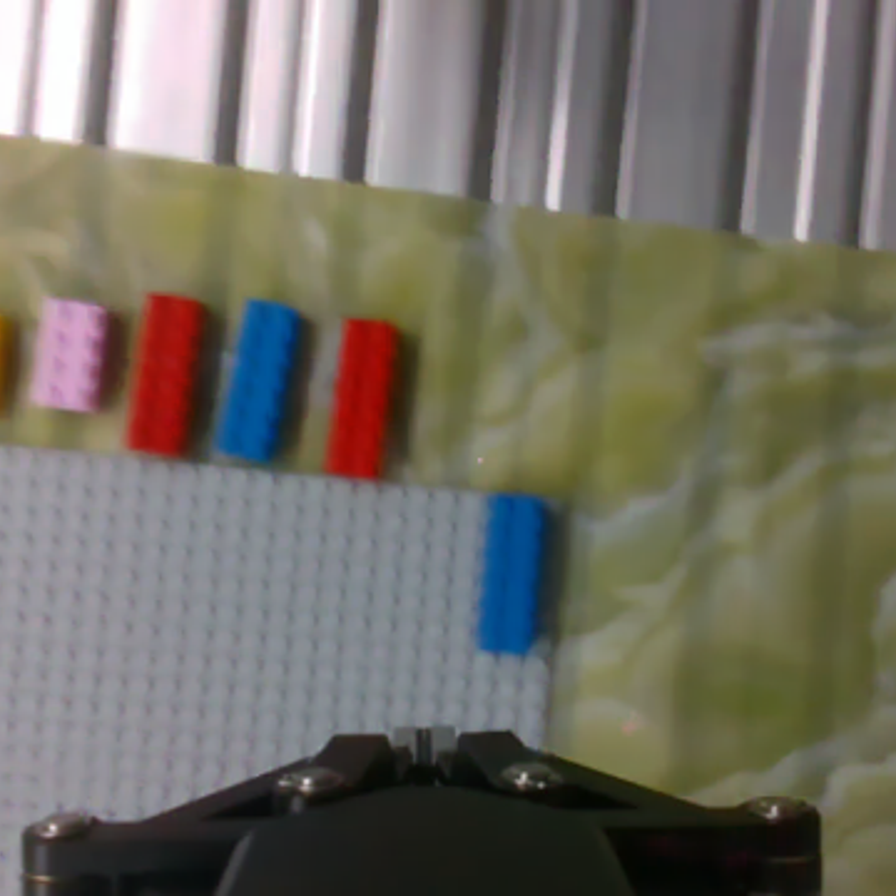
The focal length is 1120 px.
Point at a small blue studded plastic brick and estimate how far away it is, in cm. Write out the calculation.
Location: (270, 332)
Opposite edges: (243, 459), (277, 304)
Apparent span = √((277 - 243)² + (459 - 304)²) = 159 px
Real span ≈ 4.7 cm
Depth = focal length × real span / apparent span = 1120 × 4.7 / 159 = 33.1 cm
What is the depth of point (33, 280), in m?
0.34
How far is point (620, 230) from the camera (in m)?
0.35
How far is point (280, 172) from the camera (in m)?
0.35
